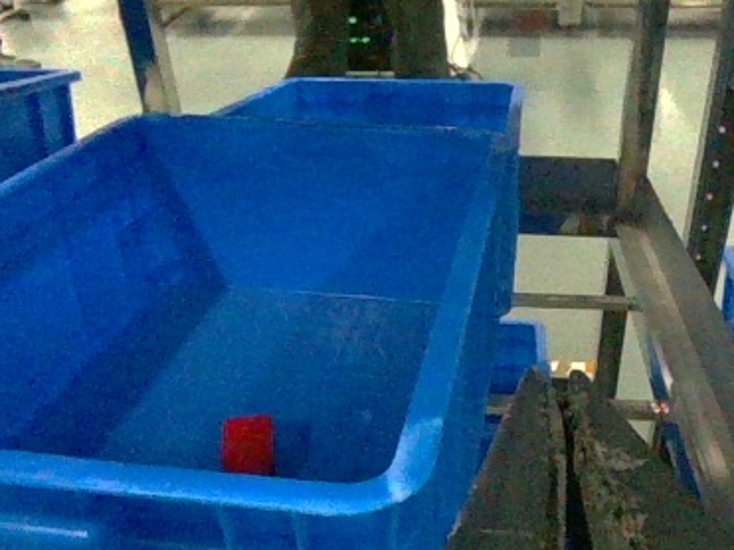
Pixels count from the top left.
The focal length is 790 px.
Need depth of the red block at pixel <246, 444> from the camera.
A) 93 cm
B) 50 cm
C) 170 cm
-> B
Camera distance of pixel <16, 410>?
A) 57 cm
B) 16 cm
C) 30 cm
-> A
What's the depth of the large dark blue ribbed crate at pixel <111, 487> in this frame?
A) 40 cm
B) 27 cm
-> B
